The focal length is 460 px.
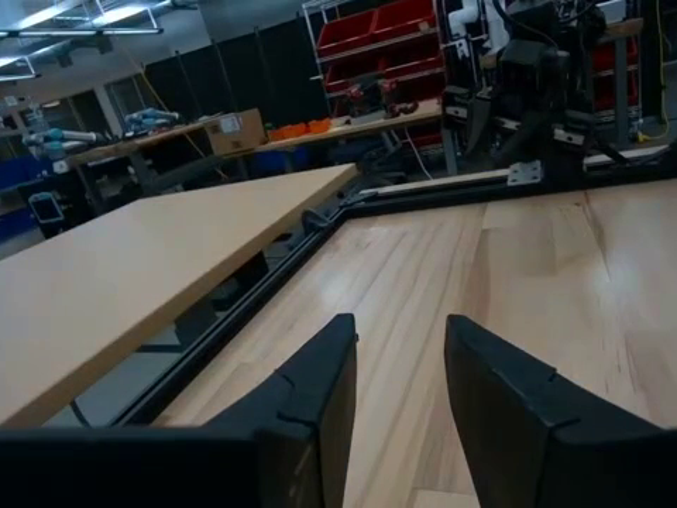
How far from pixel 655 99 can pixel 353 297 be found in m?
4.773

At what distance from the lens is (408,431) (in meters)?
0.322

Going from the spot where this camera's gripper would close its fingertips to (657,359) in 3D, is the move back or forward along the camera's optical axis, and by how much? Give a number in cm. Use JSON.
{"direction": "forward", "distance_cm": 20.7}

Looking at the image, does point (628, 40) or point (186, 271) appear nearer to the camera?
point (186, 271)

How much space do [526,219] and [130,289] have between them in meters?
0.560

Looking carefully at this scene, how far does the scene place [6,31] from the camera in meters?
4.942

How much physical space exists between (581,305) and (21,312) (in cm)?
73.9

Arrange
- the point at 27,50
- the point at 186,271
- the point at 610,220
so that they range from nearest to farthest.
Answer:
the point at 610,220 < the point at 186,271 < the point at 27,50

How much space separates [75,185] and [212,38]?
2.210m

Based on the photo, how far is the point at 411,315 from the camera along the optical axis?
467mm

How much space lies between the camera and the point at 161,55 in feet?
16.418

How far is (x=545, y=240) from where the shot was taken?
0.540m

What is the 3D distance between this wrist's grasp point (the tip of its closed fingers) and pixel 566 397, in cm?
4.7

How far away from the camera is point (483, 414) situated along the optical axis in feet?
0.265

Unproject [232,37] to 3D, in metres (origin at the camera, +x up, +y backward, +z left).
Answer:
(2.200, -4.728, 1.074)

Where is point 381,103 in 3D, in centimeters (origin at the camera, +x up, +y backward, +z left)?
(101.4, -308.3, -29.4)

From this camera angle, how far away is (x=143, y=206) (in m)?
1.284

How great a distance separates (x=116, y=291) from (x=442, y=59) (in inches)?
159.56

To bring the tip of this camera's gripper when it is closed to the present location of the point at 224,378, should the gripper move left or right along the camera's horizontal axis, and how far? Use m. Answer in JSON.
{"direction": "left", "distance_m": 0.127}

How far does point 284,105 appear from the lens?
4729 mm

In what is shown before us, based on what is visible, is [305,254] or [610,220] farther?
[305,254]

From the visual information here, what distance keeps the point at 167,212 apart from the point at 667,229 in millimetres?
1013

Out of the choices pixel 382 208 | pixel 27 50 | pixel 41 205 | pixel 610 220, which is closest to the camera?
pixel 610 220

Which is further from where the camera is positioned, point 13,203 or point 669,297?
point 13,203

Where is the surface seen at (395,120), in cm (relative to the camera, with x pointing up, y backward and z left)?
(82.4, -281.7, -35.7)

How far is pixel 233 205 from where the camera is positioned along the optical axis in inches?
39.63

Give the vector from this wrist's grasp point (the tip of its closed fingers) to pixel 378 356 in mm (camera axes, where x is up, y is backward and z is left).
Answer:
(-73, -308, -20)
